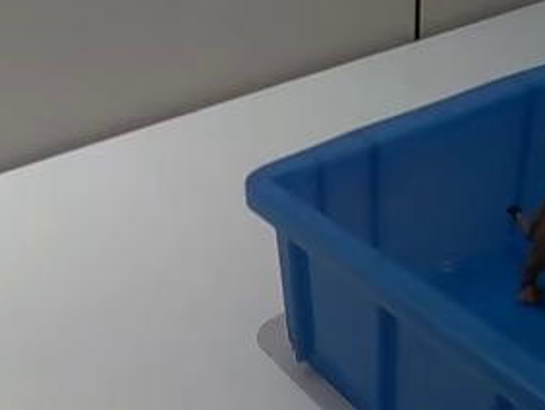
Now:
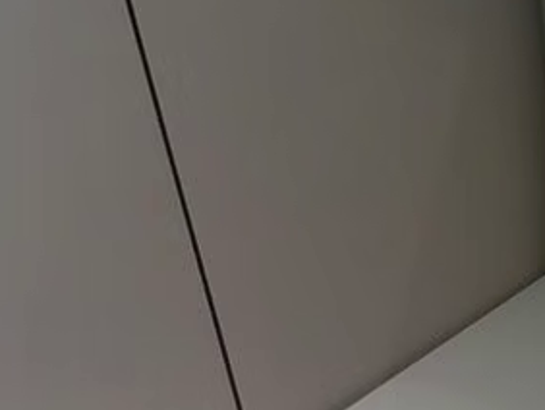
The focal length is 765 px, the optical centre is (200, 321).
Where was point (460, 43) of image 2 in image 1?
out of view
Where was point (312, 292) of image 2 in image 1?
out of view
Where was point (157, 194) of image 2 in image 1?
out of view
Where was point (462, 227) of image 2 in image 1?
out of view
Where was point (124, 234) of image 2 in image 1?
out of view
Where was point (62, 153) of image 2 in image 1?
out of view
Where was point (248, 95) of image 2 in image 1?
out of view
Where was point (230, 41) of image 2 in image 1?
out of view
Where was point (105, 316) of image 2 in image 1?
out of view
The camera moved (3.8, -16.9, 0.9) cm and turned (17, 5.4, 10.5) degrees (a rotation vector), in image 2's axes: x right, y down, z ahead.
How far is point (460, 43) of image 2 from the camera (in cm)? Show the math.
Match in image 1: out of view, so can't triangulate
Depth by eye ≈ 67.4 cm
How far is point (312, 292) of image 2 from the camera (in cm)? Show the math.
Match in image 1: out of view, so can't triangulate
Depth by eye ≈ 61.8 cm
